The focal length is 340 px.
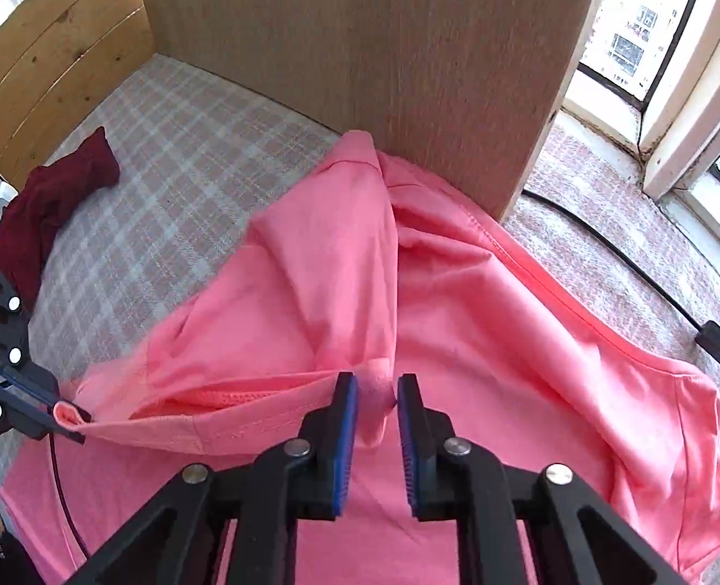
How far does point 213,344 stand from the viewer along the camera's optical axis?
5.68 inches

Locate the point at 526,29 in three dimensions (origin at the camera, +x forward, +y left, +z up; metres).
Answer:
(0.075, -0.054, 0.088)

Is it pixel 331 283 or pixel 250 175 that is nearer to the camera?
pixel 331 283

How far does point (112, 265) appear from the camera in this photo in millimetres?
201

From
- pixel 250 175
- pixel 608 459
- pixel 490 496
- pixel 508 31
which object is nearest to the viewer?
pixel 490 496

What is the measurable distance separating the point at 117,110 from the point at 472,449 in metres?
0.478

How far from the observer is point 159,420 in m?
0.129

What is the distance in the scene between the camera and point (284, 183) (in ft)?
0.630

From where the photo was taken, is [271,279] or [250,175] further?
[250,175]

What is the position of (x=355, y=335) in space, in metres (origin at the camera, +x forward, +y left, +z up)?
(0.130, 0.002, -0.017)

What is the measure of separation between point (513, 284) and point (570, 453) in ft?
0.271

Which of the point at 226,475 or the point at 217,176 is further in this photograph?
the point at 217,176

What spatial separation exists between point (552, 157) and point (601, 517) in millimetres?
192

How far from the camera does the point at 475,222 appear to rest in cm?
14.5

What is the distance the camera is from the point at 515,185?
128 mm

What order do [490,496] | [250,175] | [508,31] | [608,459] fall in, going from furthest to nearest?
[250,175]
[608,459]
[508,31]
[490,496]

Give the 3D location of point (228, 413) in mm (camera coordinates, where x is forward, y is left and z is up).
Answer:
(127, 55, -50)

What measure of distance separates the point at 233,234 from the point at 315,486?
0.156 metres

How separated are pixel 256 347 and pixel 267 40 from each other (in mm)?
195

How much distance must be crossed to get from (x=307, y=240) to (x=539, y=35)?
0.394 ft

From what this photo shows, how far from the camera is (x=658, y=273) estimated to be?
0.135 metres

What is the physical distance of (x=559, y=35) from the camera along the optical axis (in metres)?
0.068

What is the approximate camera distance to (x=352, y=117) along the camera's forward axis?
0.175 m
